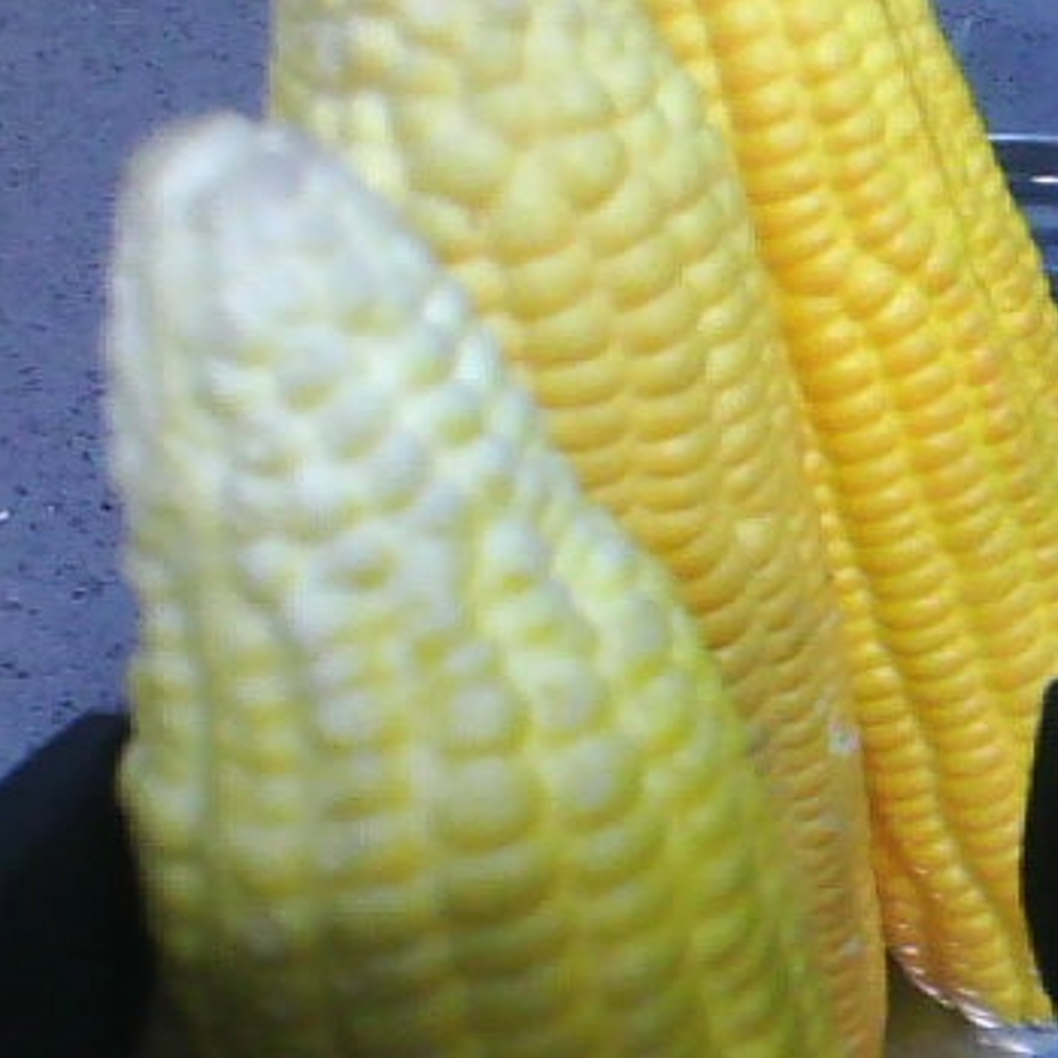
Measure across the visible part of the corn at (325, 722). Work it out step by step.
Actual span: about 3.6 cm
Edges: (121, 780), (690, 620)
Span in the image = sqrt((690 - 121)^2 + (780 - 620)^2) = 591 px
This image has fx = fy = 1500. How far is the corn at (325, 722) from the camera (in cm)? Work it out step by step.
Distance from the camera = focal length * actual span / span in the image = 1500 * 3.6 / 591 = 9.1 cm
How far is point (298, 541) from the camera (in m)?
0.083
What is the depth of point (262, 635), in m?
0.084
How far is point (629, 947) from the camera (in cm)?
9.1
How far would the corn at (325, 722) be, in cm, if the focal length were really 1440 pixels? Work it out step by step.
Distance from the camera = focal length * actual span / span in the image = 1440 * 3.6 / 591 = 8.8 cm
